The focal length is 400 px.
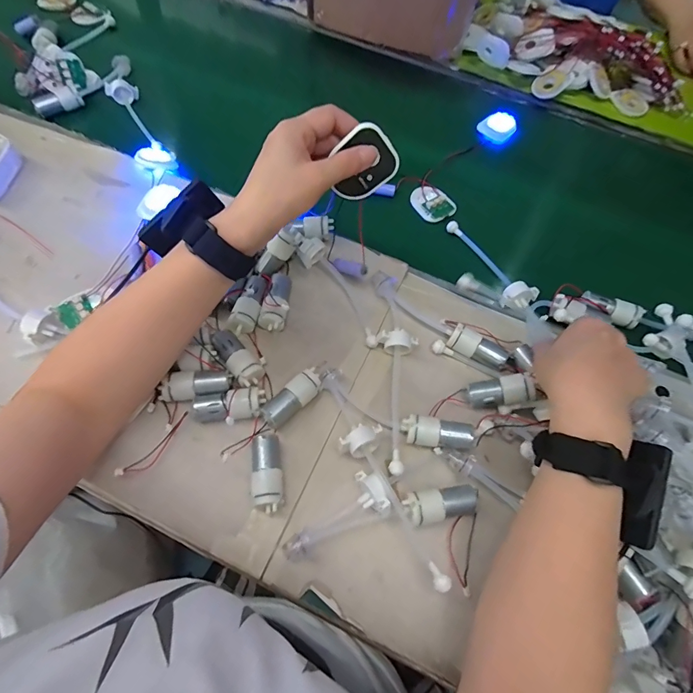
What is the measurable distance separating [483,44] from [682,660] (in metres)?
0.801

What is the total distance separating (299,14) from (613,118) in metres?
0.551

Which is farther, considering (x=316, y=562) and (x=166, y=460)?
(x=166, y=460)

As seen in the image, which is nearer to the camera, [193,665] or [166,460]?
[193,665]

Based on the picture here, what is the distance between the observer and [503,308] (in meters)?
0.442

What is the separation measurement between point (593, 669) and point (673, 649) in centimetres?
9.3

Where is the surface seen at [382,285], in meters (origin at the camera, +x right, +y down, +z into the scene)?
(0.039, -0.066, 0.434)

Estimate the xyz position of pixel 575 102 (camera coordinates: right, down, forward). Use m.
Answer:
(0.365, -0.389, 0.641)

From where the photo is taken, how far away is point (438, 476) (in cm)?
36.1

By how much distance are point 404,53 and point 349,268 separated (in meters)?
0.473

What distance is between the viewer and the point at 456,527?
13.57 inches

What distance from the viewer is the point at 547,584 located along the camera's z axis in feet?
0.859

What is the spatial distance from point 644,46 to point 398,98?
1.336 ft

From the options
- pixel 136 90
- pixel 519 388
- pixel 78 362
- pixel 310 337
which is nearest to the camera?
pixel 78 362

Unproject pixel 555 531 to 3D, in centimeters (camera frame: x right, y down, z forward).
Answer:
(14.0, 12.4, 26.9)

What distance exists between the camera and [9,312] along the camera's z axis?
1.369ft

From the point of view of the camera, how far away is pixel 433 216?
0.512 meters

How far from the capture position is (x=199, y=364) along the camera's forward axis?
0.380m

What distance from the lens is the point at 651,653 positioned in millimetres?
292

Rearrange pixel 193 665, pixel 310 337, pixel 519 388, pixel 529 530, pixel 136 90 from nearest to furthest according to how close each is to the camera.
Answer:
pixel 193 665
pixel 529 530
pixel 519 388
pixel 310 337
pixel 136 90

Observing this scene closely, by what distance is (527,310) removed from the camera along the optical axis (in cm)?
44.1

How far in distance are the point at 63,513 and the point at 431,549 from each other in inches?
18.95
